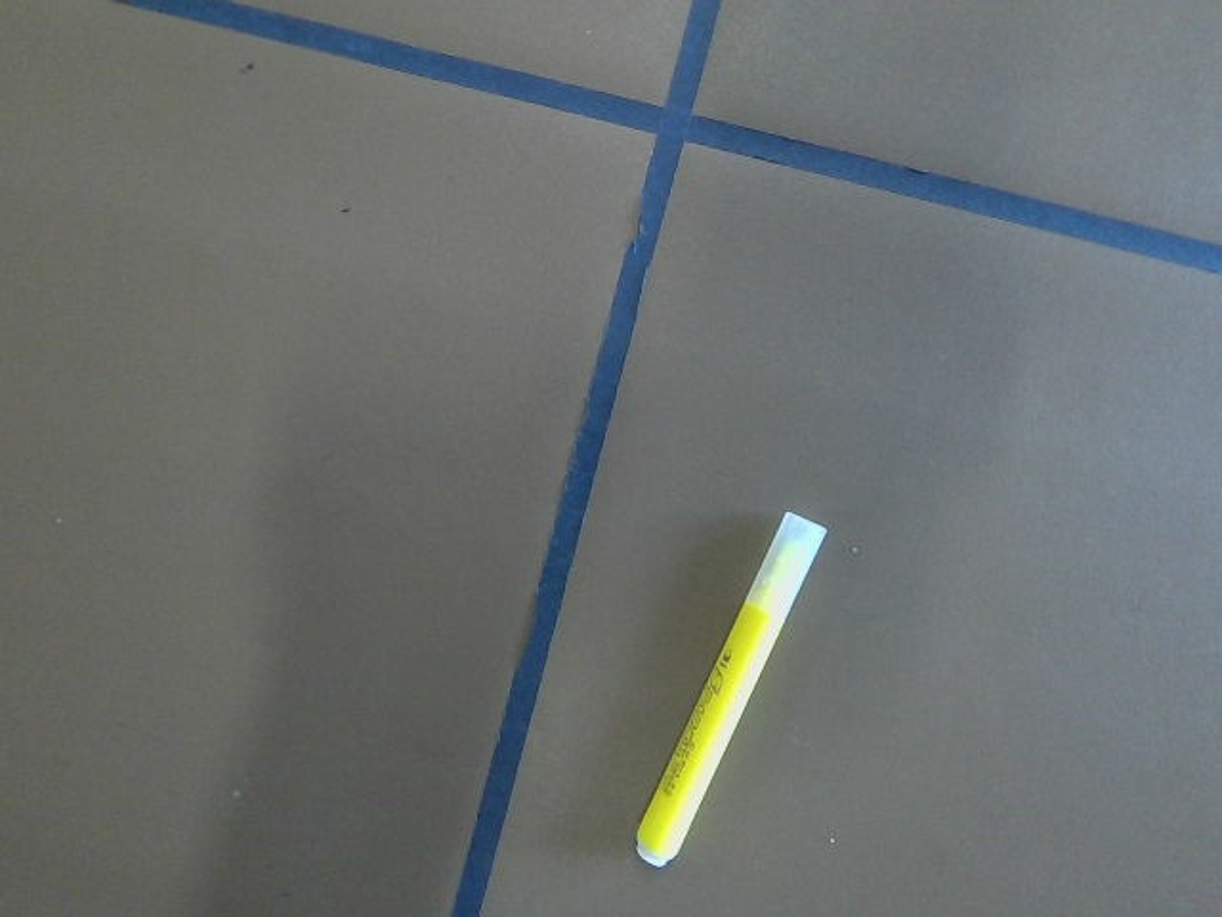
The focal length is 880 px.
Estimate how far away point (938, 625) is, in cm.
32.0
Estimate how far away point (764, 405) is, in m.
0.322
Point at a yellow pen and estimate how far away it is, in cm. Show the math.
Location: (795, 545)
Opposite edges: (647, 862), (806, 521)
Apparent size = √((806 - 647)² + (862 - 521)²) = 376 px
Real size ≈ 13.4 cm
Depth = focal length × real size / apparent size = 880 × 13.4 / 376 = 31.4 cm
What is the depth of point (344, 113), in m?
0.326
